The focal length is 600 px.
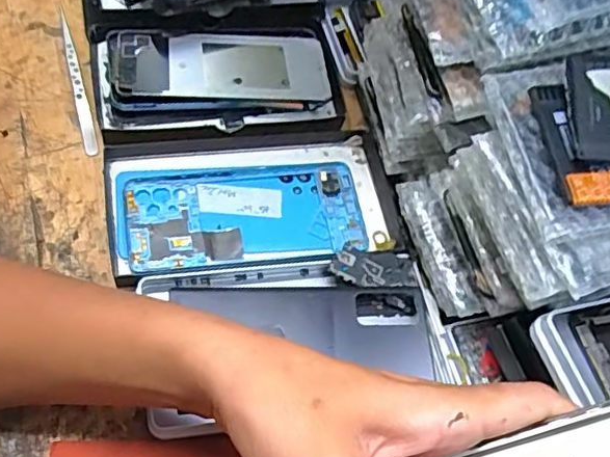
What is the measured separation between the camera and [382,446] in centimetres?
22.2

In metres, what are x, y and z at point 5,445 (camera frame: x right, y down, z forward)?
(-0.167, 0.120, 0.300)

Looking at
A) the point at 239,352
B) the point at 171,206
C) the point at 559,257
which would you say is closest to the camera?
the point at 239,352

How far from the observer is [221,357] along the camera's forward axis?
0.236m

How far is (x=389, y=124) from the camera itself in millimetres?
411

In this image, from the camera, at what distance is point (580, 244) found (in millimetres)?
297

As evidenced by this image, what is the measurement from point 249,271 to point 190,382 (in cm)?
14.8

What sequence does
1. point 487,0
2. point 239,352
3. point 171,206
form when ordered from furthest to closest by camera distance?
1. point 171,206
2. point 487,0
3. point 239,352

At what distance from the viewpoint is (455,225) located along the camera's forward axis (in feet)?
1.206

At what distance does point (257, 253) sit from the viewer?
0.397 m

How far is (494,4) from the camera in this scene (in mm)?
333

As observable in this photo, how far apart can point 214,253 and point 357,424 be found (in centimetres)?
19.6

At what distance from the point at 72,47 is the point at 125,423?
286 mm

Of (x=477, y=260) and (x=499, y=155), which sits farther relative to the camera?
(x=477, y=260)

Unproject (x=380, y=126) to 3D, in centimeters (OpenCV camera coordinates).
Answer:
(4.8, -6.6, 42.9)

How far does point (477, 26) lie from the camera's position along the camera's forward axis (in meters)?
0.345

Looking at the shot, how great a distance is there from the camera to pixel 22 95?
0.433 metres

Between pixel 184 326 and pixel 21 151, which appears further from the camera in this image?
pixel 21 151

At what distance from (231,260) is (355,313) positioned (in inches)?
3.42

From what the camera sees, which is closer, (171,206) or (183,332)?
(183,332)

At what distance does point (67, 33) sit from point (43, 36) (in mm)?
19

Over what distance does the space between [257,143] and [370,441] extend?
0.878 ft

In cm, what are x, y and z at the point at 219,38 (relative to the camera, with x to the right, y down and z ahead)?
(-6.9, -14.3, 48.4)
